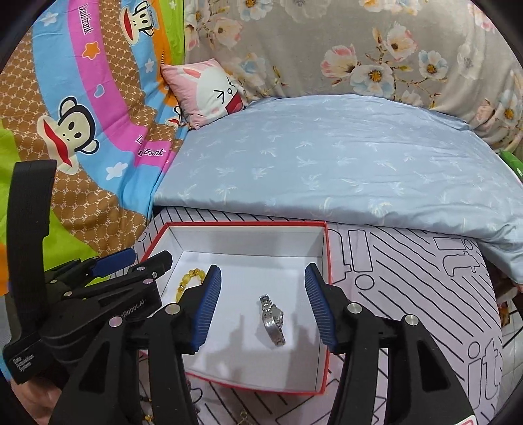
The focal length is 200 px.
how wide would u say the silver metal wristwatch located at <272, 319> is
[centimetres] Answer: roughly 2.2 cm
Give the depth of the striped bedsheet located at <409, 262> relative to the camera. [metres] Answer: roughly 0.227 m
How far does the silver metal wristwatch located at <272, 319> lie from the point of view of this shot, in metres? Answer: roughly 0.203 m
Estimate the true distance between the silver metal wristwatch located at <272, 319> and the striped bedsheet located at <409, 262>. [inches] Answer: roughly 8.0 in
